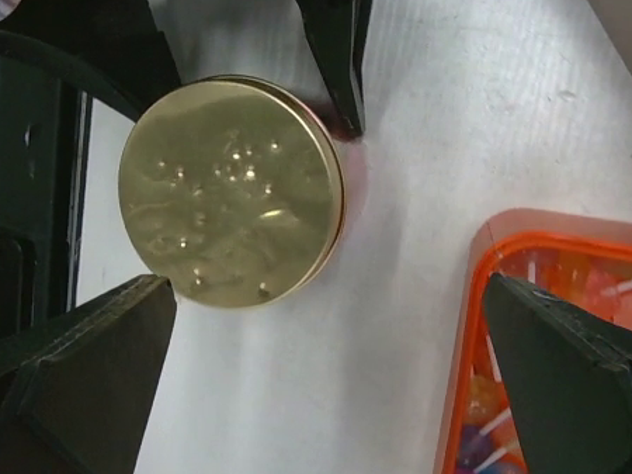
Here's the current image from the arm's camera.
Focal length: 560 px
Input: what's the forward distance to the gold lid from the fingertips along the gripper's axis
I need it in centimetres. Number only.
Output: 4.7
Input: Side offset from my fingertips to the gold lid (centimetres)? Number only. Count right as positive.
Output: -3.1
